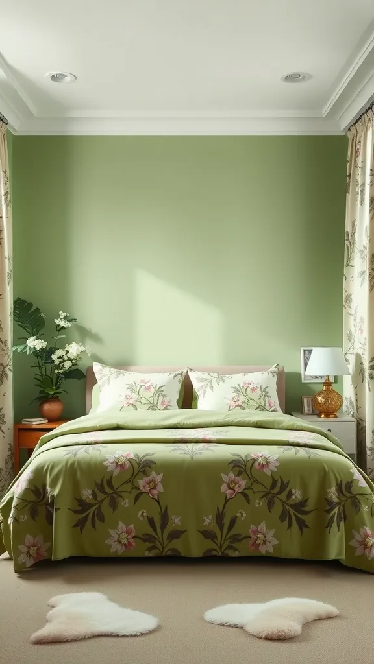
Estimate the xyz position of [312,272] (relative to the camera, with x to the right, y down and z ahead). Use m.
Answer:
(1.03, -0.49, 5.10)

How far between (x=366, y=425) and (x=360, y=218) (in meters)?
1.54

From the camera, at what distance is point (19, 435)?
15.2 ft

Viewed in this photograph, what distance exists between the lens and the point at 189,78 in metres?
4.33

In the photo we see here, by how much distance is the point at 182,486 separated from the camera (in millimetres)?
3035

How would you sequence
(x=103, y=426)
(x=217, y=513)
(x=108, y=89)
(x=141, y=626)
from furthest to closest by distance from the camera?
(x=108, y=89) > (x=103, y=426) > (x=217, y=513) > (x=141, y=626)

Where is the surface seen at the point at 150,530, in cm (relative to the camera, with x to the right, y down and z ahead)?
(-17, 96, 300)

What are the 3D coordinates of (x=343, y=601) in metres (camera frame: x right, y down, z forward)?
(0.66, 1.14, 2.62)

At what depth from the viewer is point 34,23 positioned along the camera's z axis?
3574 mm

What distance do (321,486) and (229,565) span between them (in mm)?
598

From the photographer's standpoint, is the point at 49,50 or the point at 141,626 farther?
the point at 49,50

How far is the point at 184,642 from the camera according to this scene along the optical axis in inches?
89.4

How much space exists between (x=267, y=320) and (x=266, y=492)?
89.1 inches

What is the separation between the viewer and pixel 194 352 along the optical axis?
16.6 feet

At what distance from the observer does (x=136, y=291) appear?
5.09m

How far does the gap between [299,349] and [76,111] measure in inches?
104

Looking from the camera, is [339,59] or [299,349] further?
[299,349]

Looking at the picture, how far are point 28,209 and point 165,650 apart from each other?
12.5 ft

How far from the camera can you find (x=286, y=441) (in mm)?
3234

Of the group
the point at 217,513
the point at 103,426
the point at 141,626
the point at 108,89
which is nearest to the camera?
the point at 141,626

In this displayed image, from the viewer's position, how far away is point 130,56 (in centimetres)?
400

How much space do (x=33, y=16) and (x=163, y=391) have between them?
2.56m

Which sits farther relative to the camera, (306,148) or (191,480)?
(306,148)
